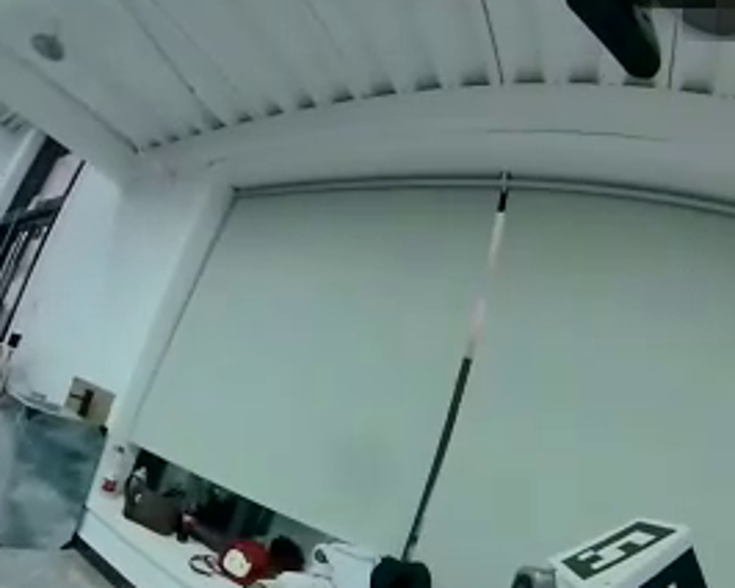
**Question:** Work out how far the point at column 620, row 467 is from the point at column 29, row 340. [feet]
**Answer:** 13.1 feet

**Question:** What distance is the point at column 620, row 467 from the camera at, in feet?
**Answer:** 4.5 feet

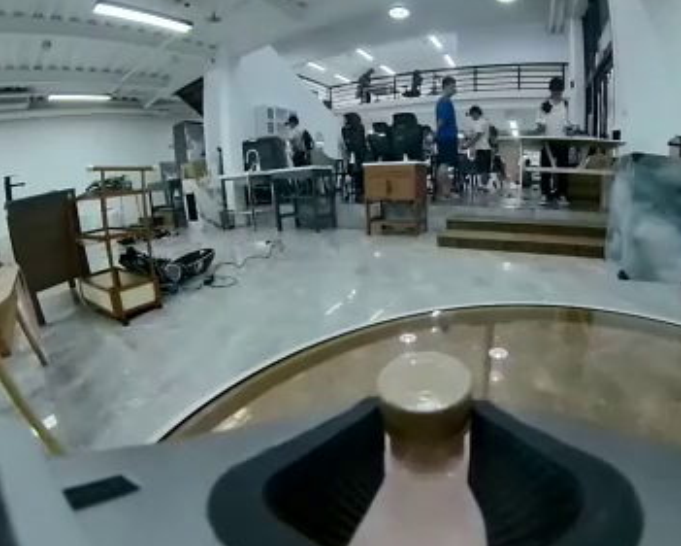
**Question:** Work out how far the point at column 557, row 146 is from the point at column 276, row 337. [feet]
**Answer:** 10.4 feet

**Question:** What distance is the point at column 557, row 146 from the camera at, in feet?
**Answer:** 7.7 feet

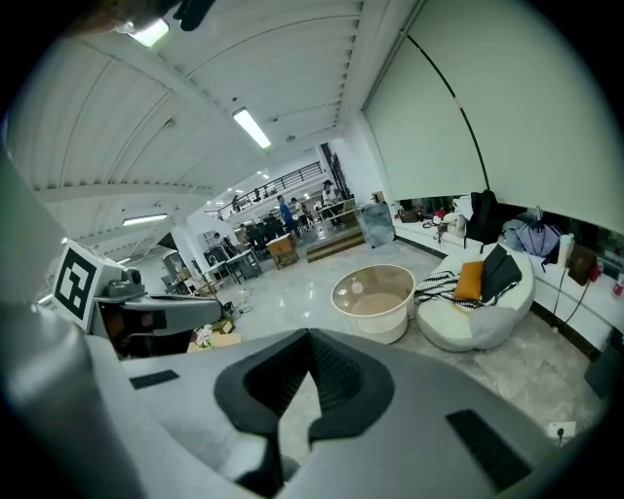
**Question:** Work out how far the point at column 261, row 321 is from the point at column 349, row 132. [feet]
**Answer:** 12.9 feet

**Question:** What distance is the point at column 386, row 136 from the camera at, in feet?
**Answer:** 6.0 feet

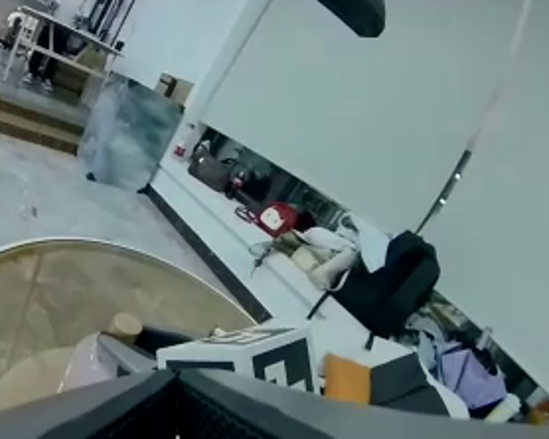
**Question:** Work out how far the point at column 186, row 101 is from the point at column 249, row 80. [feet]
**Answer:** 1.7 feet

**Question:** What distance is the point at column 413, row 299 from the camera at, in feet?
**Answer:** 3.8 feet

